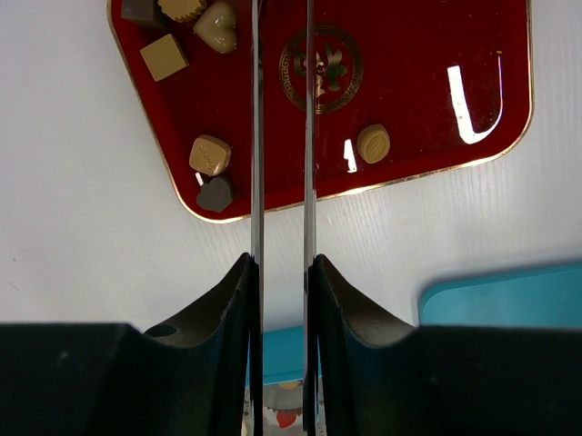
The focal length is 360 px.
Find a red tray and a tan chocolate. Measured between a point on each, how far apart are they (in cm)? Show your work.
Red tray: at (435, 70), depth ≈ 23.0 cm
Tan chocolate: at (211, 152), depth ≈ 25.2 cm
Offset in the image plane ≈ 15.8 cm
Depth offset = 25.2 - 23.0 = 2.2 cm
Total distance = √(offset in the image plane² + depth offset²) = √(15.8² + 2.2²) = 16.0 cm
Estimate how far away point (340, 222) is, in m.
0.28
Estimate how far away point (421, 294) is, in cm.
29.2
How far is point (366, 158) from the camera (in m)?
0.24
